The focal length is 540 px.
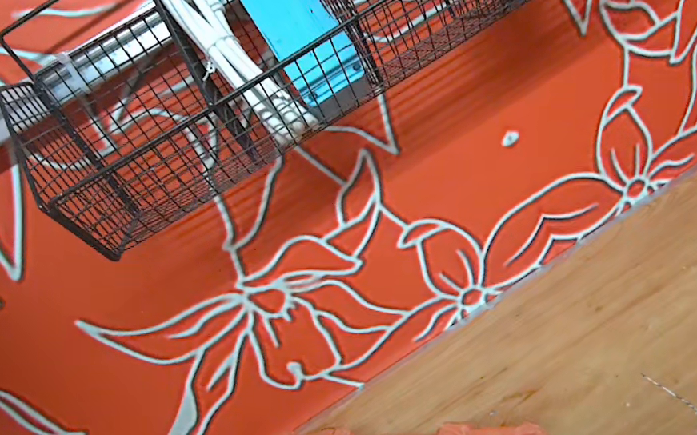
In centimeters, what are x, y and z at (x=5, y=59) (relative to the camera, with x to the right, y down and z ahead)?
(-26.9, -11.6, 46.6)

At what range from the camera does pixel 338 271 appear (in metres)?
0.58

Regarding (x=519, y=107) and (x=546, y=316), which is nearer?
(x=546, y=316)

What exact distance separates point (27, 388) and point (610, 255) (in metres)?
0.60

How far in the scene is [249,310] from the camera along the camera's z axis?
0.58 metres

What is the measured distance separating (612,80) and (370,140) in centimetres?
27.7

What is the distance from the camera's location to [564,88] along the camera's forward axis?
565 millimetres

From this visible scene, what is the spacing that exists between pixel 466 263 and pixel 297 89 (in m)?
0.31

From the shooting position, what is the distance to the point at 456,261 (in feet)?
1.97

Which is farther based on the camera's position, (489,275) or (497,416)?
(489,275)

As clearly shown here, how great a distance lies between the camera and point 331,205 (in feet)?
1.84

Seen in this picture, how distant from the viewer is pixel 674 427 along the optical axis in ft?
1.14

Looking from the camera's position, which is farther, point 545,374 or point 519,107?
point 519,107

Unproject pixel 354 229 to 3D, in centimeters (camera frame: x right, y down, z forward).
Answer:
(1.0, 1.2, 57.2)

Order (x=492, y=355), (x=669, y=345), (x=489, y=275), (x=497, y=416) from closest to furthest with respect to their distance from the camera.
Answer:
(x=669, y=345)
(x=497, y=416)
(x=492, y=355)
(x=489, y=275)

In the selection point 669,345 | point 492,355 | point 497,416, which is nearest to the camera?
point 669,345

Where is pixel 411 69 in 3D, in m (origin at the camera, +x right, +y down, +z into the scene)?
(0.050, -0.104, 0.406)

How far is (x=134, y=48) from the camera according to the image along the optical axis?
470 millimetres

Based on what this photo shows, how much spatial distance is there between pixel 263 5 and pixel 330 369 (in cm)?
37.2

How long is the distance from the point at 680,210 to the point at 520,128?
18.5cm

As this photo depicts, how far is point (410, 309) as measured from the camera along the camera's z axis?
0.60 metres

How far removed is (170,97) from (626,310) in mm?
448

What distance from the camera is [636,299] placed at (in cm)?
46.3
